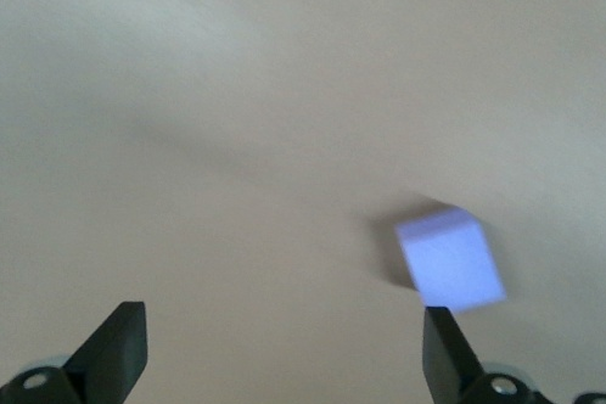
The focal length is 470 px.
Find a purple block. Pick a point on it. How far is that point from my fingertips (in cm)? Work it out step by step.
Where the fingertips would meet: pixel (285, 329), depth ≈ 16.4 cm
Purple block: pixel (448, 256), depth ≈ 35.5 cm
Forward = object depth − fingertip depth = 35.5 − 16.4 = 19.1 cm
Right of the fingertips ≈ 11.1 cm
Down from the fingertips ≈ 1.7 cm
Distance = √(forward² + right² + down²) = √(19.1² + 11.1² + 1.7²) = 22.2 cm
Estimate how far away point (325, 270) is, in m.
0.43
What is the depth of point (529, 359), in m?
0.42
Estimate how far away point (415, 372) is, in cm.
42.7
